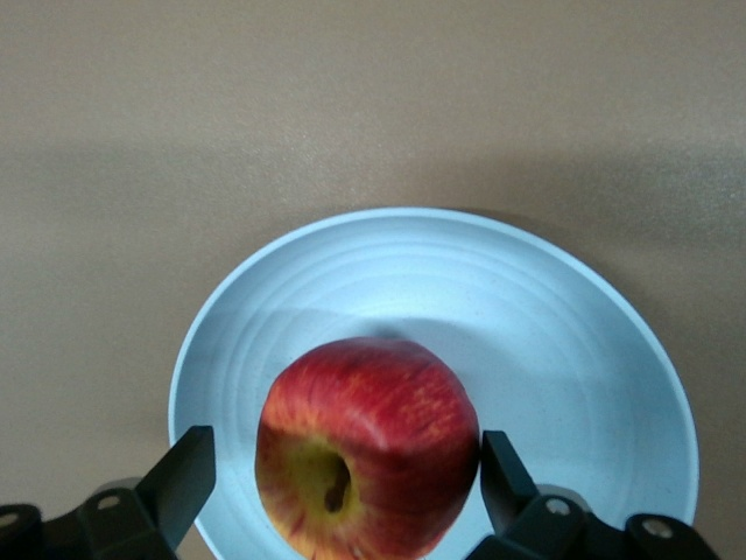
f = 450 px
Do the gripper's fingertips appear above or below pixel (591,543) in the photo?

above

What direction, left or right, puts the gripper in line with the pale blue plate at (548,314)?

right

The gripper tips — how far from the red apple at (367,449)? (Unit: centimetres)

roughly 3.8 centimetres

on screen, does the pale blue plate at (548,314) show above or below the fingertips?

above

